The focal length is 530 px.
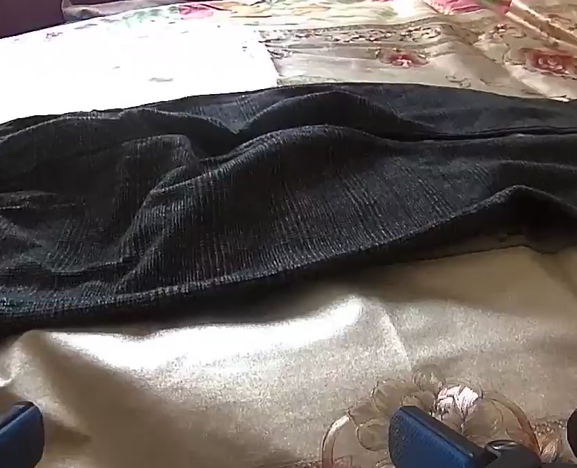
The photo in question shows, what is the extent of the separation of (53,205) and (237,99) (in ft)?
0.871

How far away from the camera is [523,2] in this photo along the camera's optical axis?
36.27 inches

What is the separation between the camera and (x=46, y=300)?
26.3cm

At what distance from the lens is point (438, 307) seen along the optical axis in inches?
10.39

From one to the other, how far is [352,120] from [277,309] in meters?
0.264

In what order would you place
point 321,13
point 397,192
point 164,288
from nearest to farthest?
point 164,288, point 397,192, point 321,13

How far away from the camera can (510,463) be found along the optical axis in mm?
86

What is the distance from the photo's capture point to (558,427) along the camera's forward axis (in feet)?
0.622

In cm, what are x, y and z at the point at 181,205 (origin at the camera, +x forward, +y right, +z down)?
(32.7, -6.6, -1.8)

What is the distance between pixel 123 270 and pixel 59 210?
0.323 feet

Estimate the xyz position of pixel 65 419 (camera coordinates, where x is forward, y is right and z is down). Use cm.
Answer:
(21.2, -9.9, 8.3)

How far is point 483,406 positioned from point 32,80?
774mm

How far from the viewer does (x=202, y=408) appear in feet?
0.675

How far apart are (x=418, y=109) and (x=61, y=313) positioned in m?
0.433

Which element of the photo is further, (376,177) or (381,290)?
(376,177)

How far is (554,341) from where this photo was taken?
0.789ft

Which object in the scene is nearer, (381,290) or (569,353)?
(569,353)

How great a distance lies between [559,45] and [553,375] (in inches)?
32.28

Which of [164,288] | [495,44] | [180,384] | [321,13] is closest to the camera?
[180,384]

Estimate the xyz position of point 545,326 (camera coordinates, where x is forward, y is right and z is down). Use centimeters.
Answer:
(25.1, 13.6, 4.5)

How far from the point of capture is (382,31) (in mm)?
891

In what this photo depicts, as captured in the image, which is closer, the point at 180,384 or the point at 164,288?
the point at 180,384

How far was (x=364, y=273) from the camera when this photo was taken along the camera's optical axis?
0.289 m
